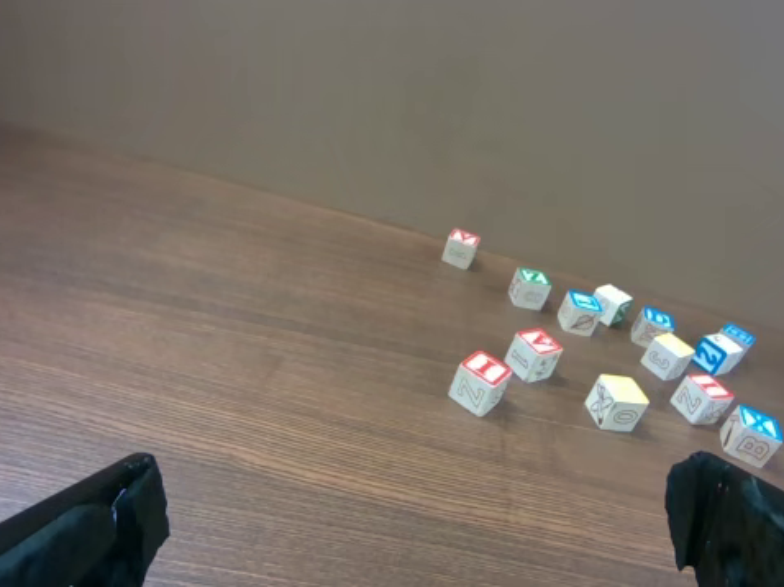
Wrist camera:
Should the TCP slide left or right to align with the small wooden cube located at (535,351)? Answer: That's right.
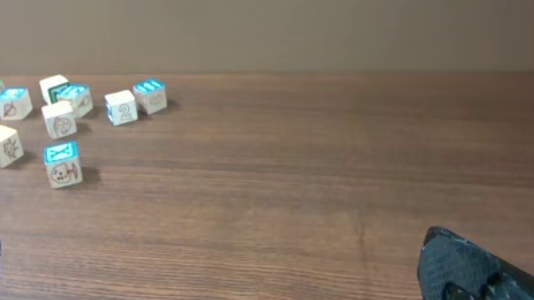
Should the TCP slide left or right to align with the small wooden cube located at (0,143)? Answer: That's left.
